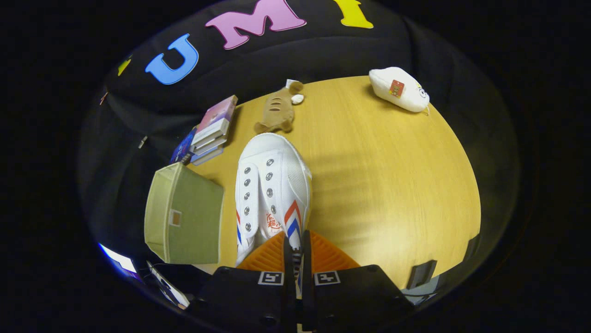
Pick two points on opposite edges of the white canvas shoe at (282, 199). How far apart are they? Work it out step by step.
Actual size ≈ 7.8 cm
Edges: (235, 199), (310, 199)
Size in the image = 310 − 235 = 75 px
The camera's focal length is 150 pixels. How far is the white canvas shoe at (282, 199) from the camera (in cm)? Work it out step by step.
Distance from the camera = focal length × actual size / size in the image = 150 × 7.8 / 75 = 15.6 cm
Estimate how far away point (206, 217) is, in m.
0.317
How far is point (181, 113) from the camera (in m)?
0.664
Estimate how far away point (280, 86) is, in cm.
59.8
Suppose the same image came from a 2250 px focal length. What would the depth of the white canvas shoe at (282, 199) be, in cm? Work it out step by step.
Distance from the camera = focal length × actual size / size in the image = 2250 × 7.8 / 75 = 234.0 cm
